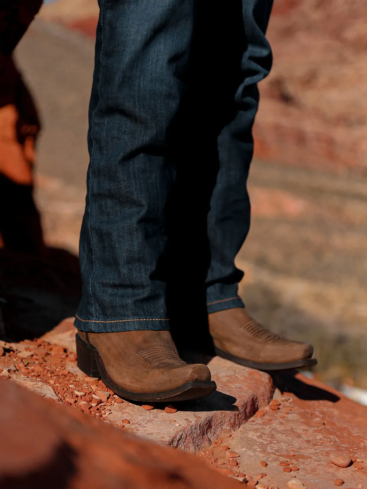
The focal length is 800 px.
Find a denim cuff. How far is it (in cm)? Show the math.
Position in the image: (120, 325)
Opposite edges: (73, 325), (168, 325)
Apparent span = 168 - 73 = 95 px
Actual span ≈ 17.1 cm
Distance from the camera = focal length · actual span / apparent span = 800 · 17.1 / 95 = 144.0 cm
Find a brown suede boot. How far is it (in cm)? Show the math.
Position in the image: (141, 366)
Opposite edges: (77, 345), (216, 387)
Apparent span = √((216 - 77)² + (387 - 345)²) = 145 px
Actual span ≈ 25.7 cm
Distance from the camera = focal length · actual span / apparent span = 800 · 25.7 / 145 = 141.8 cm
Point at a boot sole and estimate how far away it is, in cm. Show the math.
Position in the image: (99, 370)
Opposite edges: (76, 361), (208, 395)
Apparent span = √((208 - 76)² + (395 - 361)²) = 136 px
Actual span ≈ 23.9 cm
Distance from the camera = focal length · actual span / apparent span = 800 · 23.9 / 136 = 140.6 cm
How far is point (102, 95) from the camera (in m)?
1.440
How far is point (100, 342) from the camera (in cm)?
145.2
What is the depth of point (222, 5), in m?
1.610
